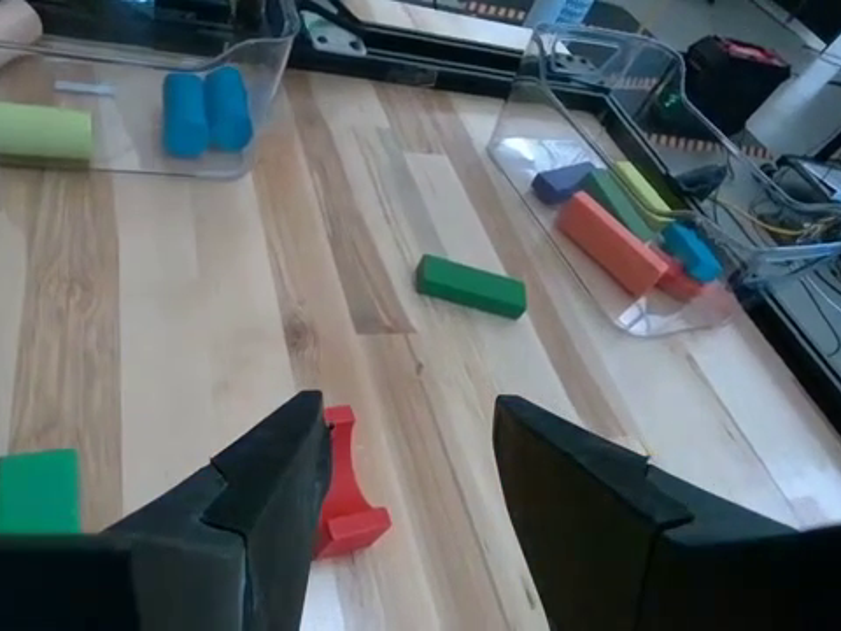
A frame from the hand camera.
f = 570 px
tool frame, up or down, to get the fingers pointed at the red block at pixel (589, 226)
down
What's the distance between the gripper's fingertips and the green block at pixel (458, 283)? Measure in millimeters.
274
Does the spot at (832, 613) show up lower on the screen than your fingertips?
yes
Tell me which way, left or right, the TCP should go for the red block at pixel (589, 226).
right
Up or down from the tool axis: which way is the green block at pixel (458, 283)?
down
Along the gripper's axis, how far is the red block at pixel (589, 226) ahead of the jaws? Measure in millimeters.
351
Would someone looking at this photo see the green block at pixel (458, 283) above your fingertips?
yes
